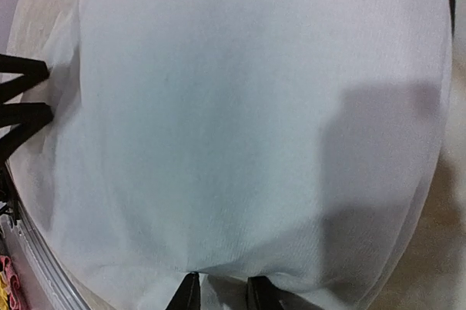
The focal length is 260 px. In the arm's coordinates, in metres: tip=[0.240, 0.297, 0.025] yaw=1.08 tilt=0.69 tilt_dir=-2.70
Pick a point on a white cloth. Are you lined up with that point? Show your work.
White cloth: at (247, 128)
Going straight down, the gripper lands at: (223, 284)
Gap right in the picture ≈ 0.010 m
Gap up in the picture ≈ 0.059 m
Picture right, in the arm's axes = (cos(yaw), sin(yaw)) = (cos(1.08), sin(1.08)) = (0.471, 0.882)
Picture up, in the arm's axes = (-sin(yaw), cos(yaw)) = (-0.882, 0.471)
Move = gap right × picture right + gap up × picture up = 0.010 × (0.471, 0.882) + 0.059 × (-0.882, 0.471) = (-0.047, 0.037) m
Target = tip + move = (0.240, 0.297) + (-0.047, 0.037) = (0.193, 0.334) m
Length of the move = √((-0.047)² + 0.037²) = 0.060 m
Lined up (within 0.02 m)? 0.060 ≥ 0.02, so no
